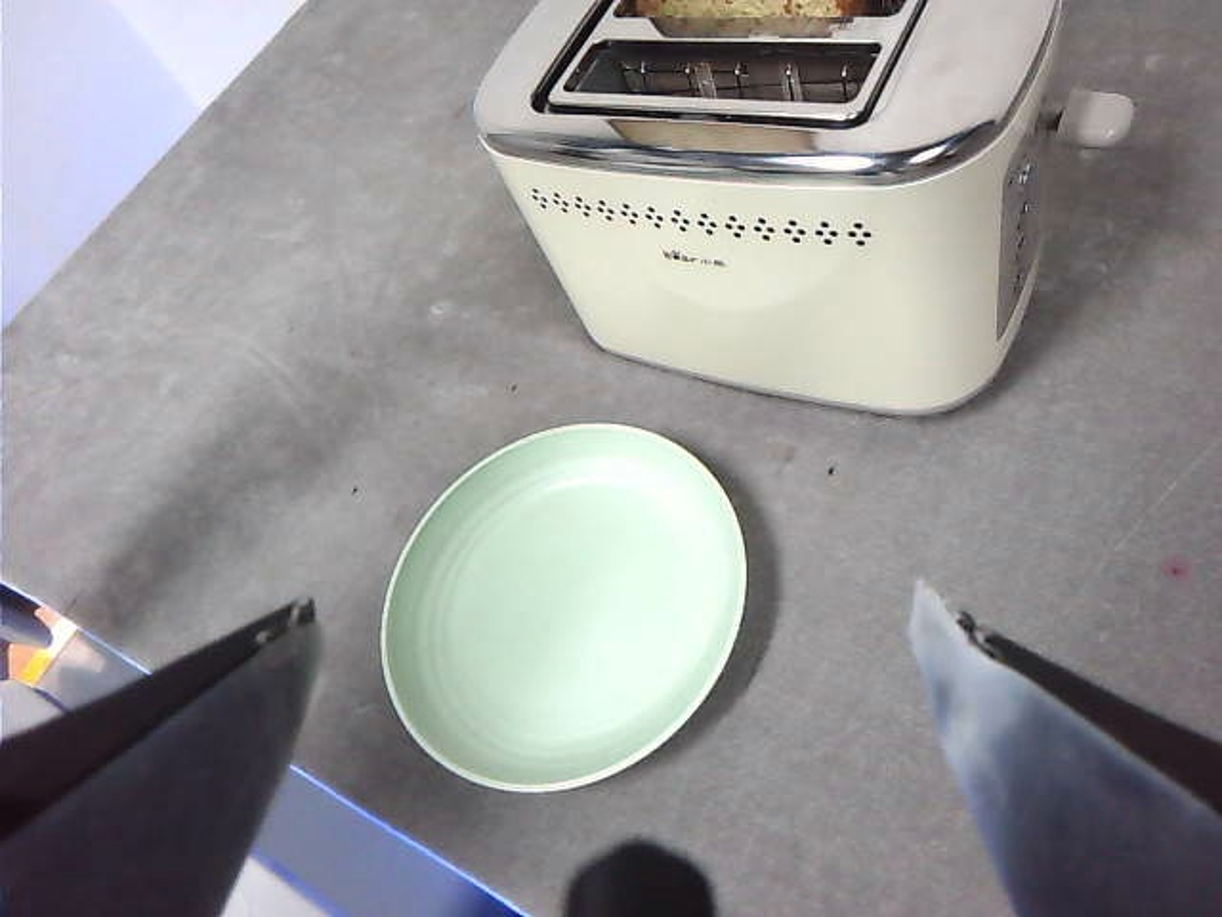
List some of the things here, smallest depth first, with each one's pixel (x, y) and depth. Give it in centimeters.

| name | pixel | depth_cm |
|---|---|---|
| cream toaster | [839, 211] | 33.4 |
| light green plate | [571, 598] | 45.9 |

